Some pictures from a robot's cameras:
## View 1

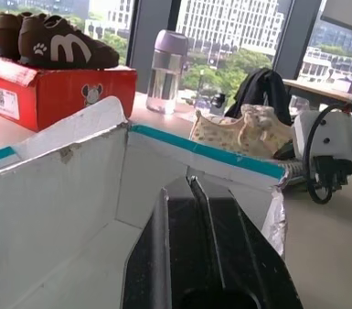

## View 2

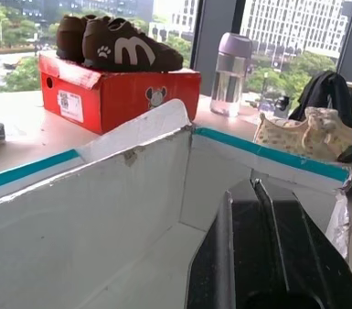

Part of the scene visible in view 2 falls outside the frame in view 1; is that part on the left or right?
left
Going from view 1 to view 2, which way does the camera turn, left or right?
left
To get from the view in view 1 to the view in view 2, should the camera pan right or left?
left
